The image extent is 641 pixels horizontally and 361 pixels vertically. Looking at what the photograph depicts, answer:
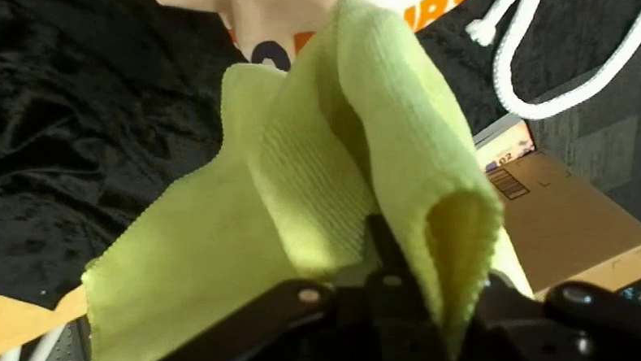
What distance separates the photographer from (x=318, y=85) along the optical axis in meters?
0.176

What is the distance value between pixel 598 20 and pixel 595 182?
1.781 m

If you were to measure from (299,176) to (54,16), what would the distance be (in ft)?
0.932

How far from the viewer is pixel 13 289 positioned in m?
0.471

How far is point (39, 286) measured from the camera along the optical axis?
477mm

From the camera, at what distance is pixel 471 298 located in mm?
121

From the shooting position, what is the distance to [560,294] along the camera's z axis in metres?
0.123

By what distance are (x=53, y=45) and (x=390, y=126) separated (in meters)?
0.310

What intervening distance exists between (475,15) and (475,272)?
402 millimetres

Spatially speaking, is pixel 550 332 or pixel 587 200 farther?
pixel 587 200

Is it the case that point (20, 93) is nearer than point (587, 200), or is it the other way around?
point (20, 93)

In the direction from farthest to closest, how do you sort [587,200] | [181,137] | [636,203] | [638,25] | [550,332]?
[636,203], [587,200], [638,25], [181,137], [550,332]

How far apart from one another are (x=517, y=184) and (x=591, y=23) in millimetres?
545

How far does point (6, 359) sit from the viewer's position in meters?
1.017

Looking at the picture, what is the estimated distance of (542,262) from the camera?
0.906 meters

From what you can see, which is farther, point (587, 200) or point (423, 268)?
point (587, 200)

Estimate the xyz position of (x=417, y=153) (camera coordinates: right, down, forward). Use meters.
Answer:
(0.022, -0.006, 0.137)

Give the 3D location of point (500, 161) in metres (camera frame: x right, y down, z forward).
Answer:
(0.330, -0.036, 1.114)

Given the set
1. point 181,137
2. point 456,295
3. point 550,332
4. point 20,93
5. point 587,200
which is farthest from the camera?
point 587,200

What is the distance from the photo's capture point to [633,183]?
7.348ft

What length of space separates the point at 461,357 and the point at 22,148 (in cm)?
36.9

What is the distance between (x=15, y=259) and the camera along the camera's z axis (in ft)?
1.504

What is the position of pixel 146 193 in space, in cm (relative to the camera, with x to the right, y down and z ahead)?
(-13.8, 1.1, 46.7)
